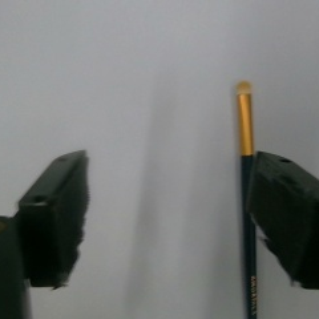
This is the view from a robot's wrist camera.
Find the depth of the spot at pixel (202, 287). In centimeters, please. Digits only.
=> 17.5
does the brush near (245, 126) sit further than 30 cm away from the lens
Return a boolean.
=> false
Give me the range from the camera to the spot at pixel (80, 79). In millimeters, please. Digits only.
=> 168
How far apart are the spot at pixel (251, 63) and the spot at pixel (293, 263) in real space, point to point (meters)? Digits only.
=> 0.130
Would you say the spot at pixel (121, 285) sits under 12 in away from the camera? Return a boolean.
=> true
